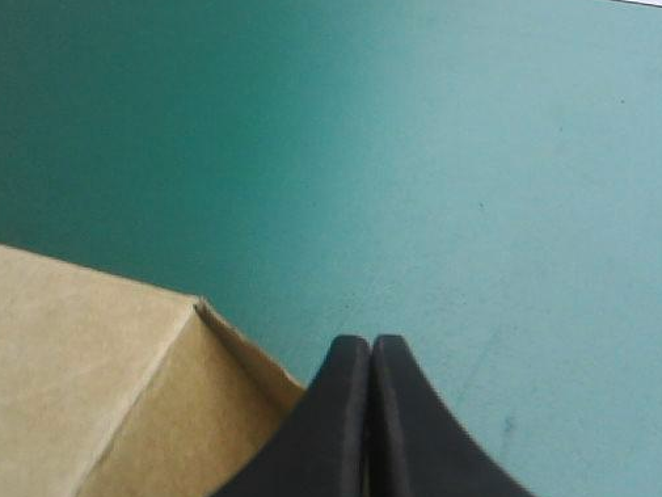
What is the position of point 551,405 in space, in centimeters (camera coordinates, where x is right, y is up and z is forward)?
(12.9, -9.2, 38.2)

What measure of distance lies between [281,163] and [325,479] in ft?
1.34

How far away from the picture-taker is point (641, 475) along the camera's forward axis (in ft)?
1.19

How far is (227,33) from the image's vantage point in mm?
535

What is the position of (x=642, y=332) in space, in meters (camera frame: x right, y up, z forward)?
(0.192, -0.051, 0.395)

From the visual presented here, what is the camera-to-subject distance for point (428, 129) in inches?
18.76

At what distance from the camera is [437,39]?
20.27 inches

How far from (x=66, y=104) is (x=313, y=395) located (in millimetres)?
482

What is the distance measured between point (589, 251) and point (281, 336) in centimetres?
20.9

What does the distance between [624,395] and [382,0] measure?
361 mm

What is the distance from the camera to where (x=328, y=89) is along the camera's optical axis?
500mm

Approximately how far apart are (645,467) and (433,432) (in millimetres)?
335

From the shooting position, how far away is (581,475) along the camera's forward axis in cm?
36.4

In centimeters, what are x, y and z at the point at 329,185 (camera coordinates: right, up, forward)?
(-0.1, 4.5, 46.1)

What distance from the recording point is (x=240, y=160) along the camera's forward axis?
0.48 m

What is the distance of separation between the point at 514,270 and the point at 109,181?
29.2 centimetres

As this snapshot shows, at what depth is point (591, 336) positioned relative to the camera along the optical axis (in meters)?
0.40

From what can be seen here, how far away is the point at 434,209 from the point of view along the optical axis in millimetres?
446
